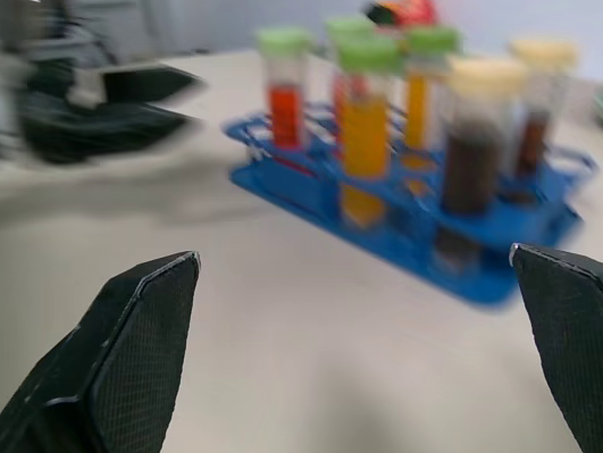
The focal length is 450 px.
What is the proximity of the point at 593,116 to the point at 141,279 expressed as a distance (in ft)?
1.810

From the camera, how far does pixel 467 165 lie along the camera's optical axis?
20.6 cm

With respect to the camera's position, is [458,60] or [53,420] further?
[458,60]

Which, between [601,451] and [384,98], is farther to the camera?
[384,98]

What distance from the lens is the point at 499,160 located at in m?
0.205

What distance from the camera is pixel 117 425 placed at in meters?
0.061

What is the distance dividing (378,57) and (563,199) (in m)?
0.130

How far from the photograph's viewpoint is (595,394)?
2.71 inches

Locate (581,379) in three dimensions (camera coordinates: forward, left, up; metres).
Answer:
(0.072, -0.047, -0.026)

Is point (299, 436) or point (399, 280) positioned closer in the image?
point (299, 436)

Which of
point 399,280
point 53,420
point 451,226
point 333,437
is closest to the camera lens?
point 53,420

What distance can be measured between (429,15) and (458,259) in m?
0.686

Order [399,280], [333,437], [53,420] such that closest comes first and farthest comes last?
[53,420] < [333,437] < [399,280]

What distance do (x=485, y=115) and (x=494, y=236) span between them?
58 mm

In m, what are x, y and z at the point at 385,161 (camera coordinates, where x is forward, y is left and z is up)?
(0.263, -0.049, 0.038)

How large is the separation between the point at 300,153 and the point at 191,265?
0.709 feet

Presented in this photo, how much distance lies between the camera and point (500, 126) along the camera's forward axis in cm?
19.3

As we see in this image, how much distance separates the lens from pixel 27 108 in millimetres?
264

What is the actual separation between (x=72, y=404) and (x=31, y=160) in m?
0.273

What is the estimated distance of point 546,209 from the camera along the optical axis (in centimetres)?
23.3

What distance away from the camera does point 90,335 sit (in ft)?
0.207

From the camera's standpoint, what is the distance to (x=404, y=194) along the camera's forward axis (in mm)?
246

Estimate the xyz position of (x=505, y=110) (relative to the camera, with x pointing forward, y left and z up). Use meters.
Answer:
(0.189, -0.087, 0.049)
